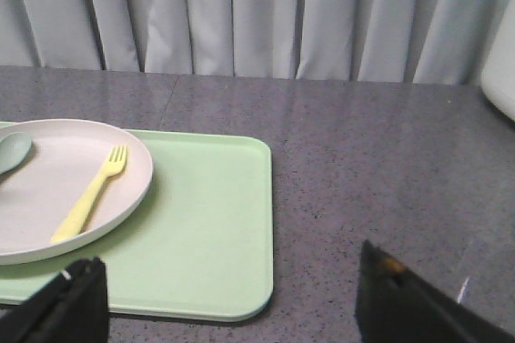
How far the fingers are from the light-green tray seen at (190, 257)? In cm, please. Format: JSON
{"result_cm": 27.1}
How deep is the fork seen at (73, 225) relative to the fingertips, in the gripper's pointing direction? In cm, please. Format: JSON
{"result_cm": 25.5}
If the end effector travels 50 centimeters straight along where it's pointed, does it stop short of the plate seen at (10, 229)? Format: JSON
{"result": false}
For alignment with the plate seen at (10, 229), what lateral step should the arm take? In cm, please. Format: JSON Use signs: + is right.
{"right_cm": -19.5}
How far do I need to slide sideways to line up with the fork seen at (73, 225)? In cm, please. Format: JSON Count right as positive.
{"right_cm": -13.6}
